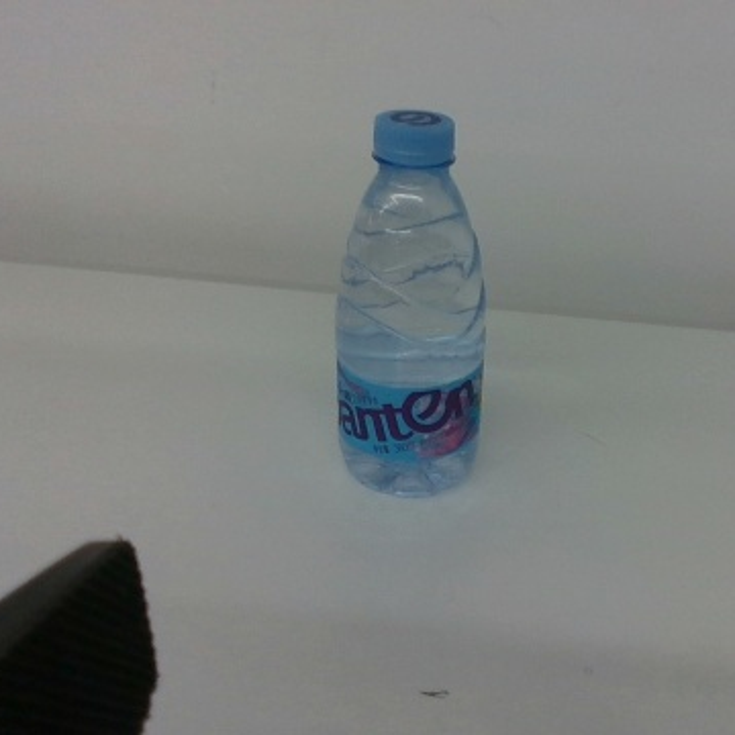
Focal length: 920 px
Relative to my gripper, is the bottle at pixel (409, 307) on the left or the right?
Left.

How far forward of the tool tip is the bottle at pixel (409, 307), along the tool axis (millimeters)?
244 mm.

